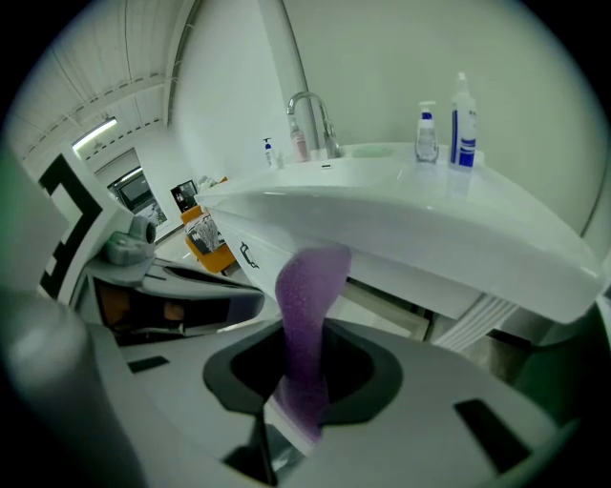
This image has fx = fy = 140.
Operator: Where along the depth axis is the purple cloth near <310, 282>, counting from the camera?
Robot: 4 inches
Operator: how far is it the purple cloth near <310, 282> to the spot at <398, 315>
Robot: 9 inches
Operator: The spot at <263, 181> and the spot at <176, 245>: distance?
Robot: 126 inches
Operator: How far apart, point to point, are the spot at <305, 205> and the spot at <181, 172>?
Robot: 168 inches
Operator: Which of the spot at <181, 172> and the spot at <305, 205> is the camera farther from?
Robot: the spot at <181, 172>
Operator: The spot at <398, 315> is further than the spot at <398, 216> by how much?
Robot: 6 inches
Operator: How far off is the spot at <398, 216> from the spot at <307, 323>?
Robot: 4 inches
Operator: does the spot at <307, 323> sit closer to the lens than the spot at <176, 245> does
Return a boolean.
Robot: true
